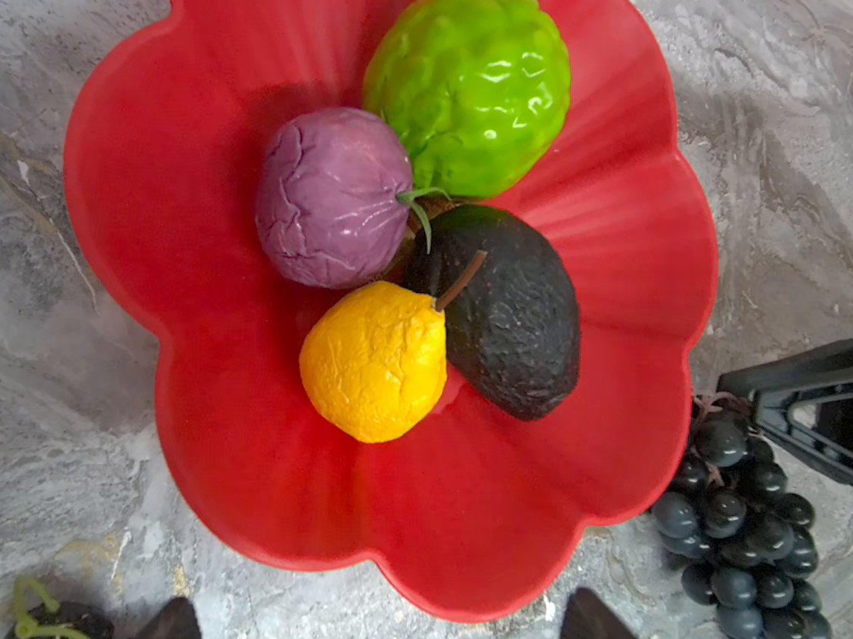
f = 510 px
To crop the dark avocado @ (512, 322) out of this picture while leaving the purple fruit @ (336, 183) in, which edge, left or right, should the crop come from?
A) right B) left
A) right

An instruction says 'move ___ from the purple fruit @ (336, 183) to reach the bumpy green ball' in the camera's view. Which word would make it wrong, right or left?
A) right B) left
B) left

Measuring in pixels up from the bottom edge of the photo, is the purple fruit @ (336, 183) at a greater height than the dark avocado?
A) no B) yes
B) yes

In this frame rotated by 180 degrees, is the dark avocado to the left or right of the yellow fruit @ (371, 359)?
A) left B) right
A) left

